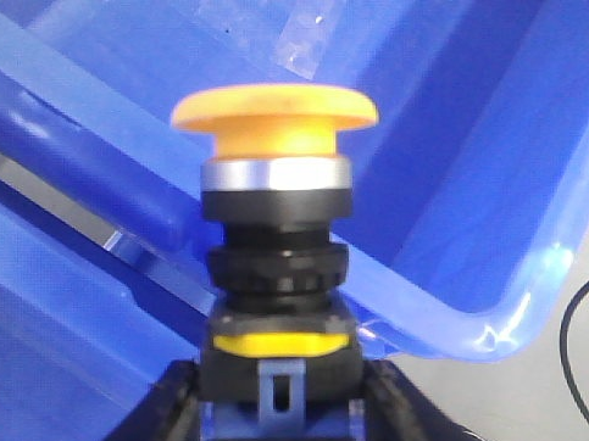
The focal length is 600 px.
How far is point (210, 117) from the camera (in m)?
0.101
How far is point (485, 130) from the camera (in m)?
0.376
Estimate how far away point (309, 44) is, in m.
0.404
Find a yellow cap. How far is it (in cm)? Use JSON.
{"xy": [267, 121], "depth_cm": 10.2}
